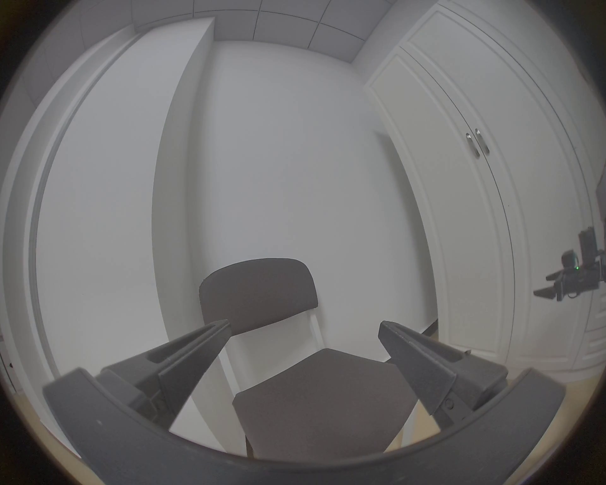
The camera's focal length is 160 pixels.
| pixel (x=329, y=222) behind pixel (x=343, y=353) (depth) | 31 centimetres |
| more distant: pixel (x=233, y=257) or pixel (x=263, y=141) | pixel (x=263, y=141) |
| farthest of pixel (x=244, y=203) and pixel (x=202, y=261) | pixel (x=244, y=203) |
